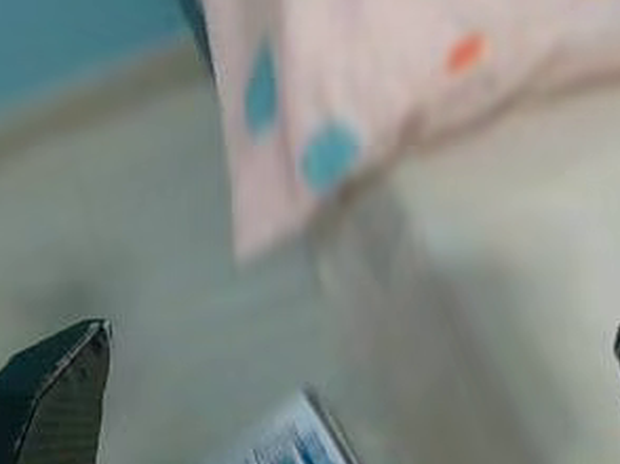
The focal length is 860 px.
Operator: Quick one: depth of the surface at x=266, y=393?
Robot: About 32.9 in.
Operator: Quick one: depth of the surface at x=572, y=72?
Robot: About 14.7 in.
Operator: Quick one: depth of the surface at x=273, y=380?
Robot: About 33.1 in.
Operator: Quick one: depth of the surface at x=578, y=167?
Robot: About 14.1 in.
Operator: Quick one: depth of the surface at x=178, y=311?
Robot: About 34.9 in.
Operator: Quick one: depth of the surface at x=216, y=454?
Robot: About 32.0 in.
